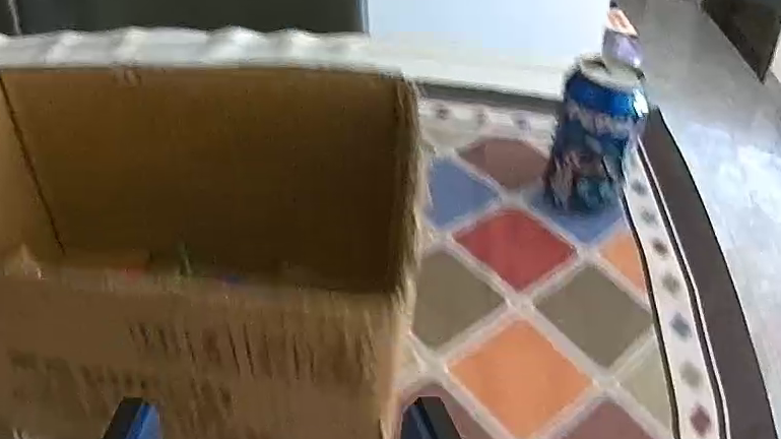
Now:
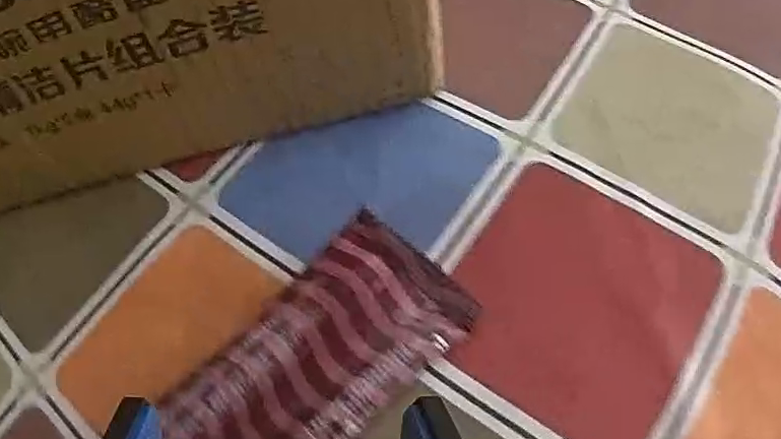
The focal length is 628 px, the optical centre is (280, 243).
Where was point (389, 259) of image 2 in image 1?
out of view
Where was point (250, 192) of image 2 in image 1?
out of view
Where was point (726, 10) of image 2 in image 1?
out of view
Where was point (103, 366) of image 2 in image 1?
out of view
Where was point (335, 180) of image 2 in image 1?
out of view
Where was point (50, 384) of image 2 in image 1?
out of view
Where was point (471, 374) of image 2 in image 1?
out of view
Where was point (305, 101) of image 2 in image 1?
out of view
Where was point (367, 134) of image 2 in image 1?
out of view
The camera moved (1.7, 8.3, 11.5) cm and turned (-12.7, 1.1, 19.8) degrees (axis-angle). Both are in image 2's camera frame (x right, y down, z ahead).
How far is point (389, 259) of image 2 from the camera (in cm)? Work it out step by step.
In image 1: out of view, so can't triangulate
Estimated depth ≈ 16.1 cm
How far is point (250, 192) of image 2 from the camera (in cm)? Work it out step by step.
In image 1: out of view, so can't triangulate
Estimated depth ≈ 19.5 cm
